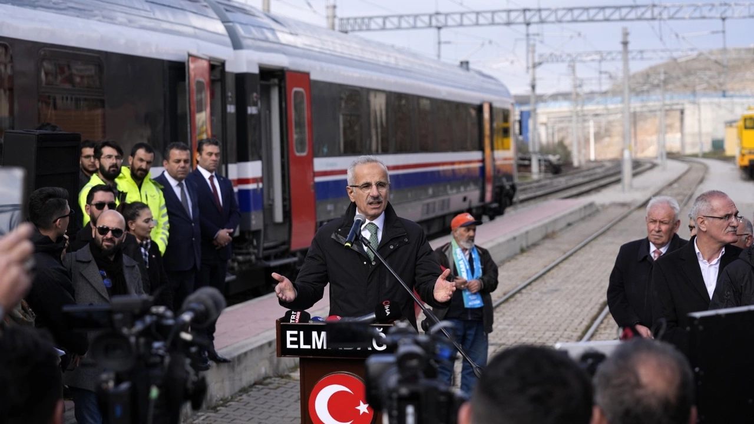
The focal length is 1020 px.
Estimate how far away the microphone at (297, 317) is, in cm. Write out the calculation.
Opposite edges: (280, 318), (310, 319)
True span parallel to the image plane ≈ 14.6 cm
Apparent span = sqrt((310 - 280)^2 + (319 - 318)^2) = 30 px
Depth = focal length * true span / apparent span = 1020 * 14.6 / 30 = 496.4 cm
